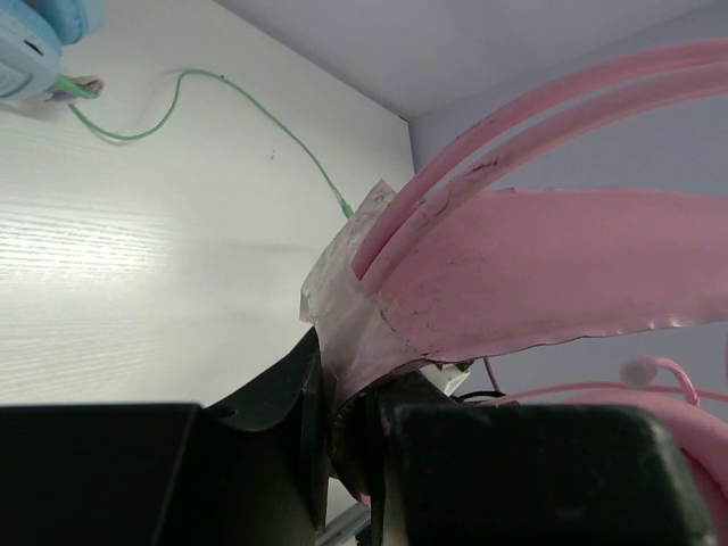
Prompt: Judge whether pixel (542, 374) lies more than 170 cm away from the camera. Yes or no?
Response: no

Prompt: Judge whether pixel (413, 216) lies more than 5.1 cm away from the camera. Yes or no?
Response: yes

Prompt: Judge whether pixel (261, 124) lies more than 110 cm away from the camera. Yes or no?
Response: no

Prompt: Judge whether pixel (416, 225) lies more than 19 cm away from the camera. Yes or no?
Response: no

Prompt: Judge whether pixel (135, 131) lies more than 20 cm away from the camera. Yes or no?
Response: yes

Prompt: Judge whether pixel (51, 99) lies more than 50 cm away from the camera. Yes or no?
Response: no

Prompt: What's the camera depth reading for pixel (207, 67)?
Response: 54.1 cm

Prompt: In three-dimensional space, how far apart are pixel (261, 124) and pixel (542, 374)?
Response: 67.6 cm

